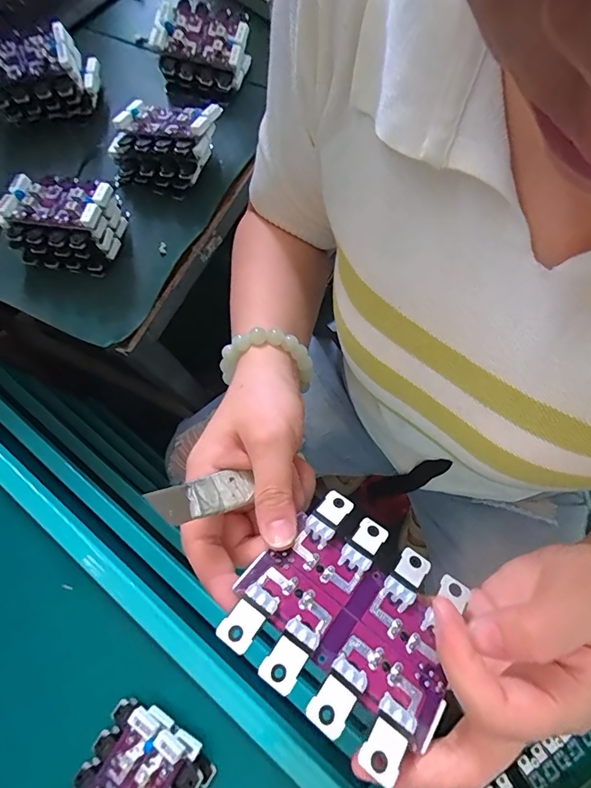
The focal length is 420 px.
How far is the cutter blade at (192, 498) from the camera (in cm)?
21.4
